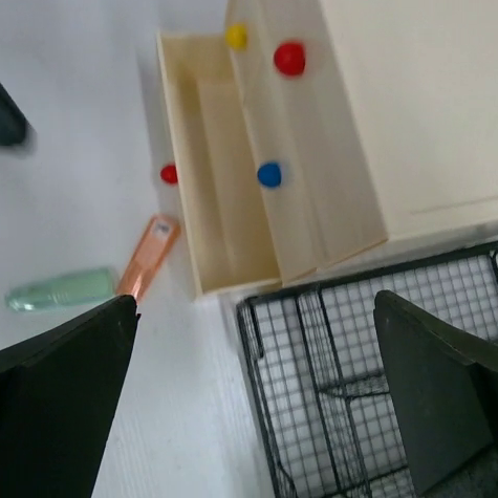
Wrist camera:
remaining stroke from fingertips to the yellow cap (millimeters):
238
remaining stroke from fingertips to the red knob seen at column 289, row 55 (millimeters):
136
the red knob seen at column 289, row 55 horizontal offset from tool tip (millimeters):
right 17
